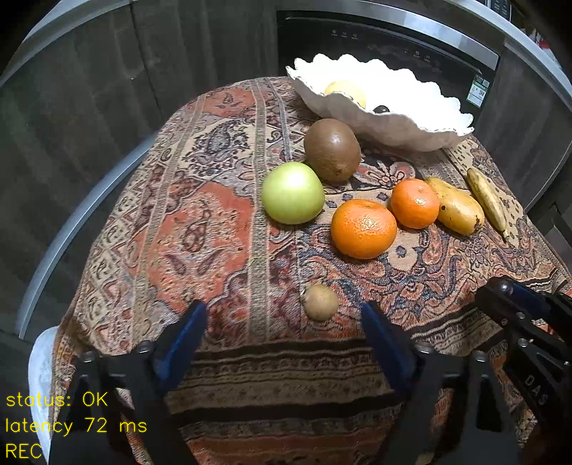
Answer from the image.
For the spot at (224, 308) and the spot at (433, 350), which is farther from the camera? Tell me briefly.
Looks like the spot at (224, 308).

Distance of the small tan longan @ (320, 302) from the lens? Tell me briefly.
It's 12.7 cm away.

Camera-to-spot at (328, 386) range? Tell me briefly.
That's 11.4 cm.

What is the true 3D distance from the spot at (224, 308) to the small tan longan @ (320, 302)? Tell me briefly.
~6.6 cm

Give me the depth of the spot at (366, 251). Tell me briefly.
Somewhere near 13.9 cm.

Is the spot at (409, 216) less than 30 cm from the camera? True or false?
True

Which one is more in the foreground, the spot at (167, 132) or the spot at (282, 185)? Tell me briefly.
Looks like the spot at (282, 185).

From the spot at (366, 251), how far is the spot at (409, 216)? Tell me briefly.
approx 5.9 cm

